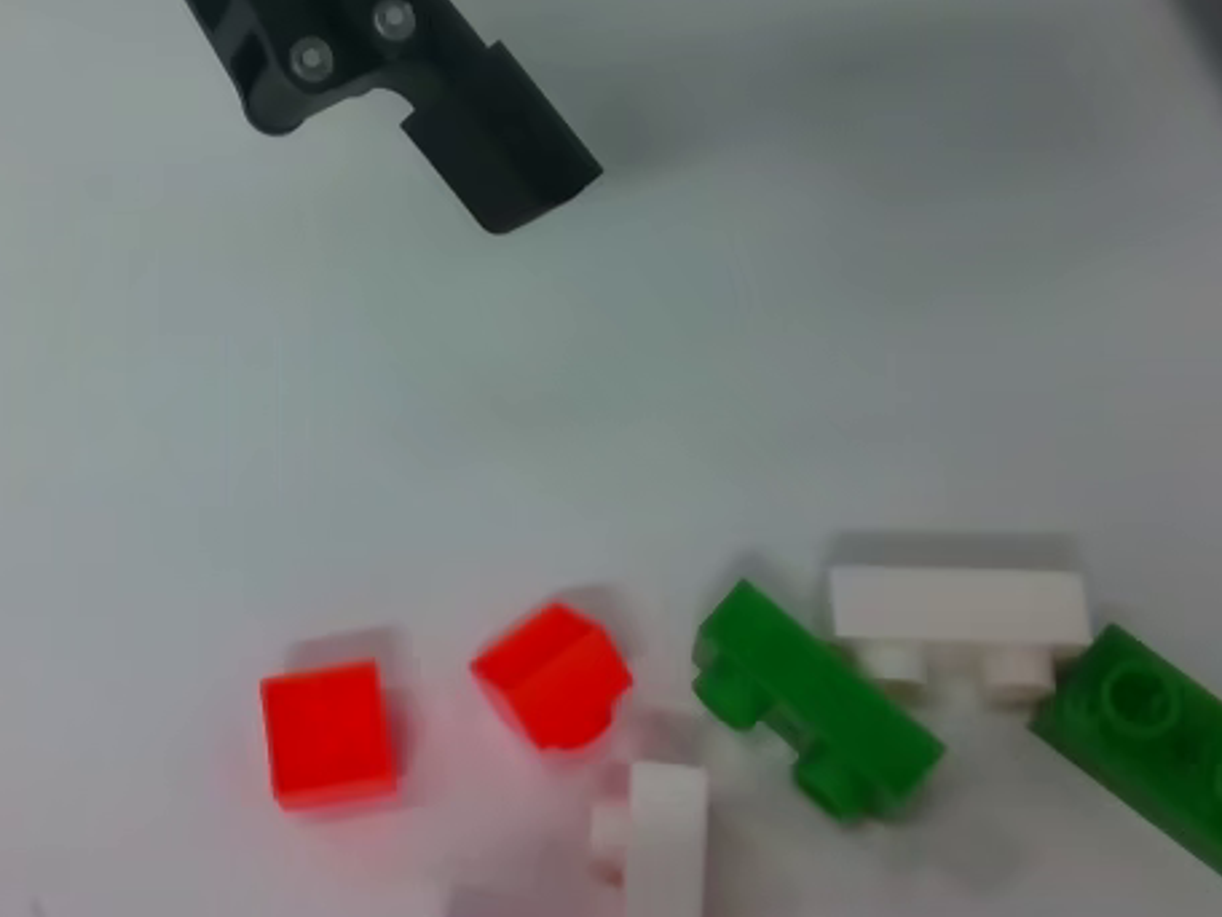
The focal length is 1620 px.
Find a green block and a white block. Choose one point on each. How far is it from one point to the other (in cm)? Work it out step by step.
Green block: pixel (765, 668), depth ≈ 20.6 cm
White block: pixel (1022, 620), depth ≈ 20.6 cm
Gap across the image ≈ 3.3 cm
Depth gap = 20.6 - 20.6 = 0.0 cm
Distance = sqrt(gap across the image^2 + depth gap^2) = sqrt(3.3^2 + 0.0^2) = 3.3 cm
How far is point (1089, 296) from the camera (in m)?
0.239
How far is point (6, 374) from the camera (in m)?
0.249
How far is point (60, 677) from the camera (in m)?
0.226
